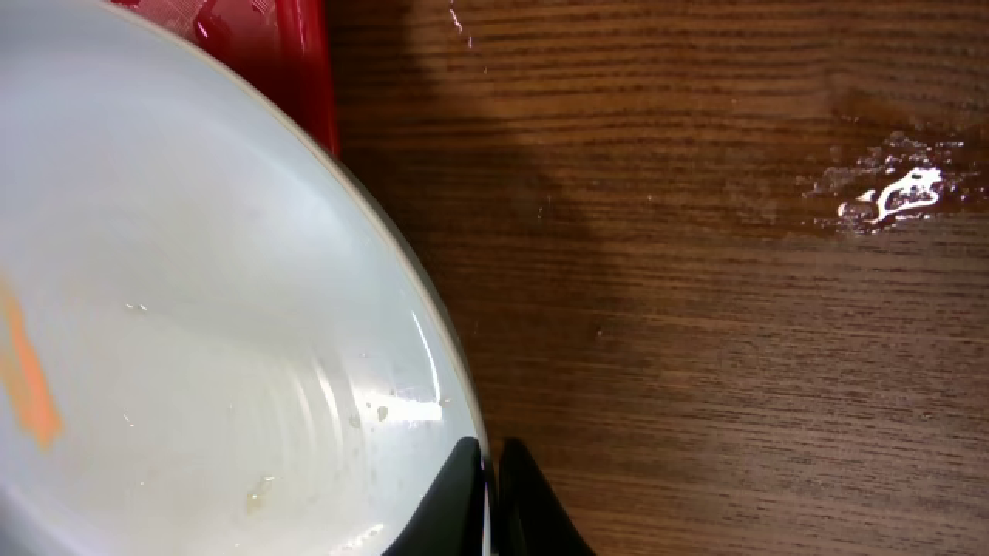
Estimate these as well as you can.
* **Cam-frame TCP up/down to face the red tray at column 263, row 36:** up
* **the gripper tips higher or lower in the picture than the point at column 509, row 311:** lower
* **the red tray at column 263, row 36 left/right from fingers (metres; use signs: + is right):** -0.05
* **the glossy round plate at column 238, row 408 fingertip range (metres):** 0.06
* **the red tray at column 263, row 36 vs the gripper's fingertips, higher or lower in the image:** higher
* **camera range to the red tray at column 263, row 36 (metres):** 0.10
